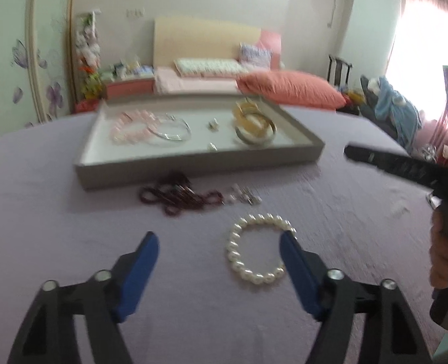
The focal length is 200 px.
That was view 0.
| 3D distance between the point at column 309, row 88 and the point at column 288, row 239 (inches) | 54.8 |
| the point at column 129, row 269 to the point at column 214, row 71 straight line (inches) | 72.6 |
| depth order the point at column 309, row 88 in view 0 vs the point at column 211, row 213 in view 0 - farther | point at column 309, row 88 in view 0 |
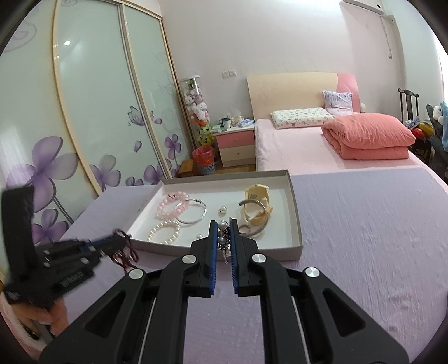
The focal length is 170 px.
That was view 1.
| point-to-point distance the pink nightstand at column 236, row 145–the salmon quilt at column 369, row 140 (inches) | 55.8 |
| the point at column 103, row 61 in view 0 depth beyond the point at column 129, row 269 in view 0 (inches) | 57.3 |
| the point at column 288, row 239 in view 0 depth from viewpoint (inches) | 3.9 |
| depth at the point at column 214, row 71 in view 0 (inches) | 63.4 |
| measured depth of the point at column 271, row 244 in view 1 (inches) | 9.8 |
